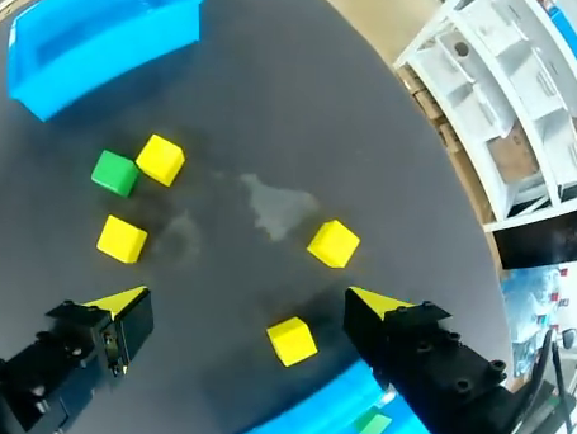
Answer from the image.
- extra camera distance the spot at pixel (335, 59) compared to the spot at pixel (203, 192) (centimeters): 6.2
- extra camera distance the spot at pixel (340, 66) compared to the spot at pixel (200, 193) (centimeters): 6.2
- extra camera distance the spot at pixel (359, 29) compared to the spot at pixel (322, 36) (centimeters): 99.9
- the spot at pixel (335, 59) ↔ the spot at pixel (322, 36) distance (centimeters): 4.4
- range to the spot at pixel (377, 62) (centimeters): 31.1
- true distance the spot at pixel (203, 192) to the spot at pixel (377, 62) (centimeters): 28.7
